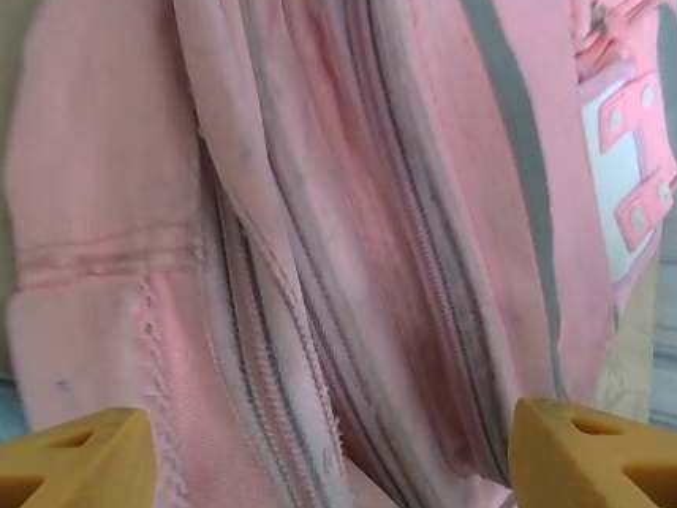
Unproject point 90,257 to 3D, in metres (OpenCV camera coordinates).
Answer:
(-0.059, 0.001, 0.144)

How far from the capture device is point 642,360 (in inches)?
24.40

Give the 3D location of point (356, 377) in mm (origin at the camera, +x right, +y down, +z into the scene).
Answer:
(5, 32, 164)

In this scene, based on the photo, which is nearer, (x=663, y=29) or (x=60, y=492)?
(x=60, y=492)

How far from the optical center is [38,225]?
0.148 meters

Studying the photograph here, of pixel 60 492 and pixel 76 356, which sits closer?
pixel 60 492

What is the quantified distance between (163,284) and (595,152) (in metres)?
0.236

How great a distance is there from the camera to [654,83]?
0.345 meters

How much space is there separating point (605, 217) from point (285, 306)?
0.736 ft

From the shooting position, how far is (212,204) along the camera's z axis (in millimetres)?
141

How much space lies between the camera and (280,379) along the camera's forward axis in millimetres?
141

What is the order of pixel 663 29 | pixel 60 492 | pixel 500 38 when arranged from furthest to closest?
pixel 663 29, pixel 500 38, pixel 60 492

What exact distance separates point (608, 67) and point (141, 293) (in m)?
0.260

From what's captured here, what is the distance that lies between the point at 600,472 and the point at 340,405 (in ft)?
0.326

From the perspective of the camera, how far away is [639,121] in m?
0.333

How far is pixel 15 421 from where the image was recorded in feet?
0.477

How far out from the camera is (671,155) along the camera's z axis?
1.219 feet

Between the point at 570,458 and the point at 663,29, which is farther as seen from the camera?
the point at 663,29

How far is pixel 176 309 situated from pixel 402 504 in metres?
0.086

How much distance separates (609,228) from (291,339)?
229 millimetres

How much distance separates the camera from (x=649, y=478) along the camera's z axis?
0.075 metres

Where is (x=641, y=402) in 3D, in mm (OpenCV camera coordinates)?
(298, 145, 625)

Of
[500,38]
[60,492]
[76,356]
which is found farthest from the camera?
[500,38]
